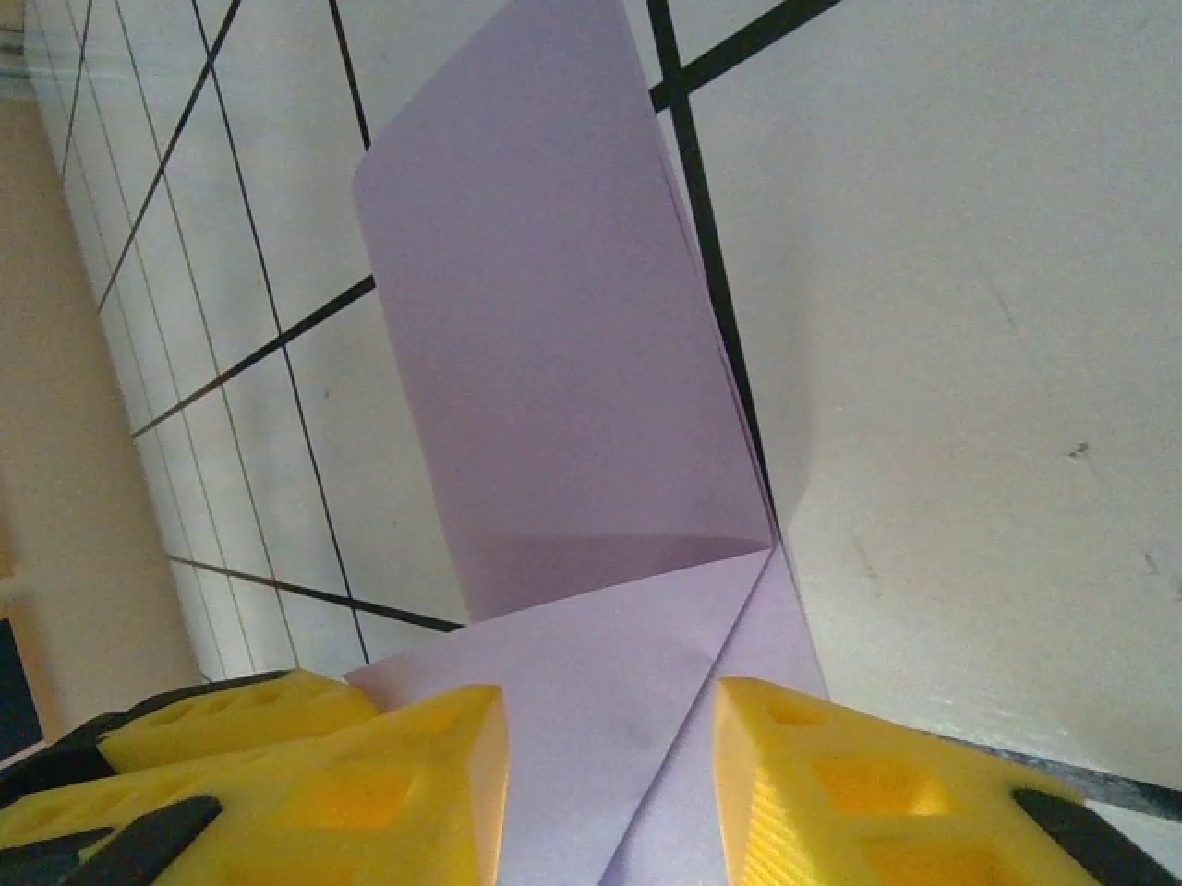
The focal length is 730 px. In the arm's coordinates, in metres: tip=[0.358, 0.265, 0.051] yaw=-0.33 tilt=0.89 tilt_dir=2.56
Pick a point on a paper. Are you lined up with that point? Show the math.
Paper: pixel (604, 517)
Going straight down, the gripper lands at: (784, 623)
Offset right in the image ≈ -0.042 m
Offset up in the image ≈ 0.007 m
Image right, in the arm's axes = (cos(yaw), sin(yaw)) = (cos(-0.33), sin(-0.33)) = (0.946, -0.324)
Image up, in the arm's axes = (-sin(yaw), cos(yaw)) = (0.324, 0.946)
Move = offset right * image right + offset up * image up = -0.042 * (0.946, -0.324) + 0.007 * (0.324, 0.946) = (-0.037, 0.020) m
Target = tip + move = (0.358, 0.265) + (-0.037, 0.020) = (0.321, 0.285) m
Length of the move = sqrt((-0.037)^2 + 0.020^2) = 0.042 m
Lined up (within 0.02 m)? 0.042 >= 0.02, so no
